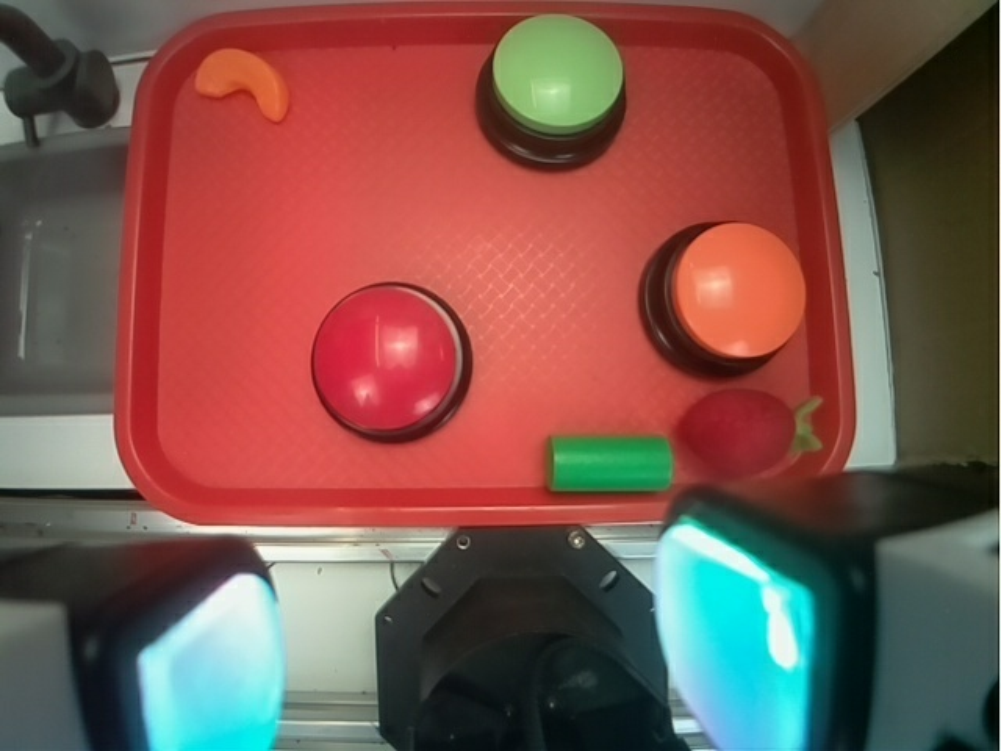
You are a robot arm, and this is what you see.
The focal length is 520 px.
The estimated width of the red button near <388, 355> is 81 millimetres.
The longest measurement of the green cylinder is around 64 millimetres.
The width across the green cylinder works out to 28 millimetres.
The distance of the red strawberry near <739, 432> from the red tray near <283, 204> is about 277 millimetres.
